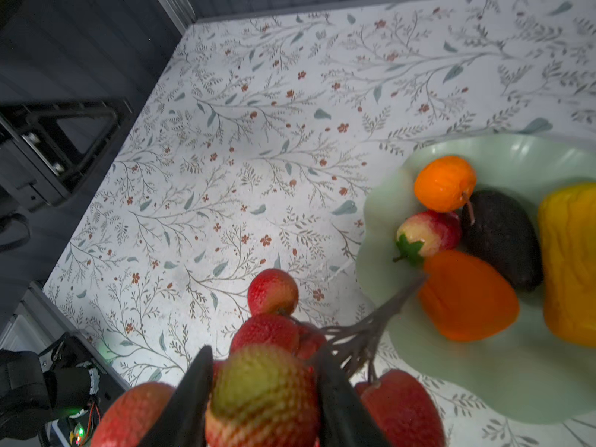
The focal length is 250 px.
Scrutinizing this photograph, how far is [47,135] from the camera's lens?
0.505ft

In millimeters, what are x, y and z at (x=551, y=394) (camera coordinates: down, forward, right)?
(115, 210, 181)

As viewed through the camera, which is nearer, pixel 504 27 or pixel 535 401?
pixel 535 401

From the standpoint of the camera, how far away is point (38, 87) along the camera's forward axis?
428mm

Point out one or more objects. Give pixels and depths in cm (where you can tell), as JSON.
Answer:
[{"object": "dark avocado", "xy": [501, 239], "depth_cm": 25.4}, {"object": "red-pink strawberry", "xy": [428, 234], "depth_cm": 26.9}, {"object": "yellow oblong fruit", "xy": [585, 263]}, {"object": "larger orange fruit", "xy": [467, 296], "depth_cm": 22.7}]

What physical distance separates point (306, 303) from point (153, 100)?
577 mm

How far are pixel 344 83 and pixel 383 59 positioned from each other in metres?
0.07

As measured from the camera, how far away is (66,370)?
0.34m

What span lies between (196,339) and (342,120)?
0.38 meters

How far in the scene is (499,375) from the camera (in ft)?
0.75

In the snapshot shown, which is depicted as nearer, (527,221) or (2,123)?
(2,123)

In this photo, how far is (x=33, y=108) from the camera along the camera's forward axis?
0.462 ft

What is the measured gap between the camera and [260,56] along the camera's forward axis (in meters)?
0.50

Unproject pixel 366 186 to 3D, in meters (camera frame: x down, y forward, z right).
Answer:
(-0.048, 0.356, 0.090)

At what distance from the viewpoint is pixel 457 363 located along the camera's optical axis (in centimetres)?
23.3

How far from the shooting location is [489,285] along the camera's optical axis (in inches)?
8.86

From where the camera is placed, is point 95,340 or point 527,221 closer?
point 527,221

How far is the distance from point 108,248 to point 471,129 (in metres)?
0.63
